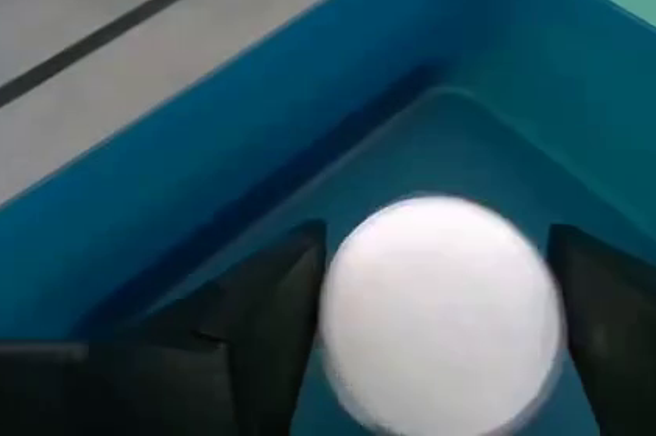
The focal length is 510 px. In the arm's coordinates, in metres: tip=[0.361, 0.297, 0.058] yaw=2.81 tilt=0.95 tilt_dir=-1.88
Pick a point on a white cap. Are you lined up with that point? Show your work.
White cap: pixel (441, 327)
Going straight down, the gripper lands at: (439, 248)
Error right in the picture ≈ -0.001 m
Error up in the picture ≈ -0.019 m
Picture right, in the arm's axes = (cos(yaw), sin(yaw)) = (cos(2.81), sin(2.81)) = (-0.946, 0.326)
Picture up, in the arm's axes = (-sin(yaw), cos(yaw)) = (-0.326, -0.946)
Move = error right · picture right + error up · picture up = -0.001 · (-0.946, 0.326) + (-0.019) · (-0.326, -0.946) = (0.007, 0.018) m
Target = tip + move = (0.361, 0.297) + (0.007, 0.018) = (0.368, 0.315) m
Length of the move = √(0.007² + 0.018²) = 0.019 m
Lined up (within 0.02 m)? 0.019 < 0.02, so yes
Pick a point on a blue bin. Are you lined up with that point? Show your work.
Blue bin: pixel (466, 80)
Going straight down, the gripper lands at: (439, 248)
Error right in the picture ≈ 0.019 m
Error up in the picture ≈ 0.099 m
Picture right, in the arm's axes = (cos(yaw), sin(yaw)) = (cos(2.81), sin(2.81)) = (-0.946, 0.326)
Picture up, in the arm's axes = (-sin(yaw), cos(yaw)) = (-0.326, -0.946)
Move = error right · picture right + error up · picture up = 0.019 · (-0.946, 0.326) + 0.099 · (-0.326, -0.946) = (-0.050, -0.087) m
Target = tip + move = (0.361, 0.297) + (-0.050, -0.087) = (0.311, 0.210) m
Length of the move = √((-0.050)² + (-0.087)²) = 0.100 m
Lined up (within 0.02 m)? 0.100 ≥ 0.02, so no
